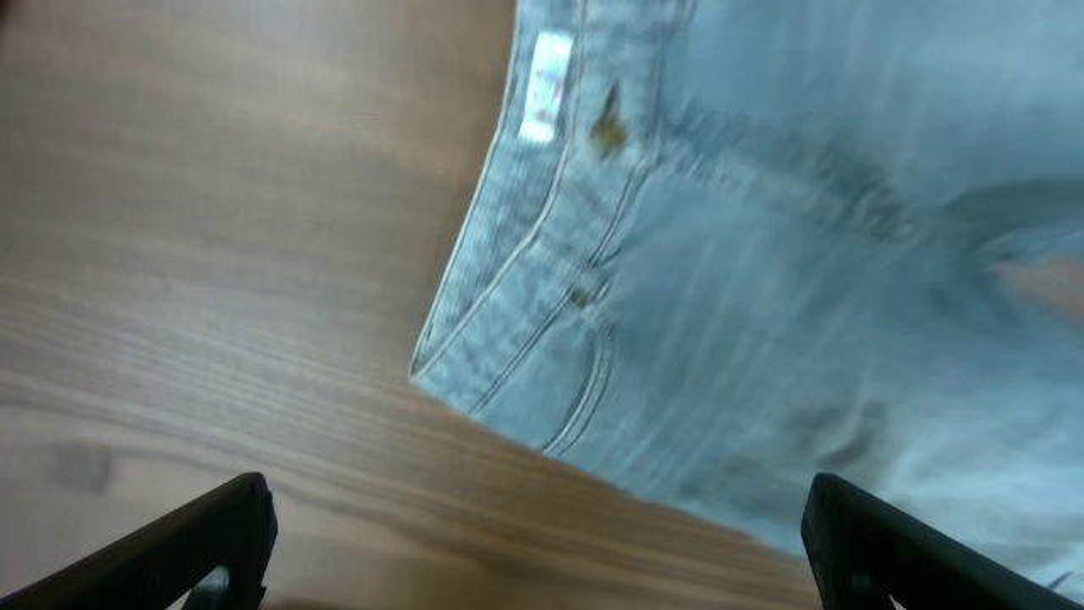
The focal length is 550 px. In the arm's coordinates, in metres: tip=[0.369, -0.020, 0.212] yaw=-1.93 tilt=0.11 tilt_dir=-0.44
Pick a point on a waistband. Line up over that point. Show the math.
Waistband: pixel (554, 185)
Spot straight below the gripper: (538, 227)
Gap right in the image ≈ 0.009 m
Gap up in the image ≈ 0.024 m
Image right, in the arm's axes = (cos(yaw), sin(yaw)) = (cos(-1.93), sin(-1.93)) = (-0.352, -0.936)
Image up, in the arm's axes = (-sin(yaw), cos(yaw)) = (0.936, -0.352)
Move = gap right × image right + gap up × image up = 0.009 × (-0.352, -0.936) + 0.024 × (0.936, -0.352) = (0.019, -0.017) m
Target = tip + move = (0.369, -0.020) + (0.019, -0.017) = (0.388, -0.037) m
Length of the move = √(0.019² + (-0.017)²) = 0.025 m
Lined up to begin with (within 0.02 m)? 0.025 ≥ 0.02, so no
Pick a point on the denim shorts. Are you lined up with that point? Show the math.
Denim shorts: pixel (729, 322)
Spot straight below the gripper: (538, 227)
Gap right in the image ≈ 0.115 m
Gap up in the image ≈ -0.057 m
Image right, in the arm's axes = (cos(yaw), sin(yaw)) = (cos(-1.93), sin(-1.93)) = (-0.352, -0.936)
Image up, in the arm's axes = (-sin(yaw), cos(yaw)) = (0.936, -0.352)
Move = gap right × image right + gap up × image up = 0.115 × (-0.352, -0.936) + (-0.057) × (0.936, -0.352) = (-0.094, -0.088) m
Target = tip + move = (0.369, -0.020) + (-0.094, -0.088) = (0.275, -0.108) m
Length of the move = √((-0.094)² + (-0.088)²) = 0.129 m
Lined up (within 0.02 m)? 0.129 ≥ 0.02, so no
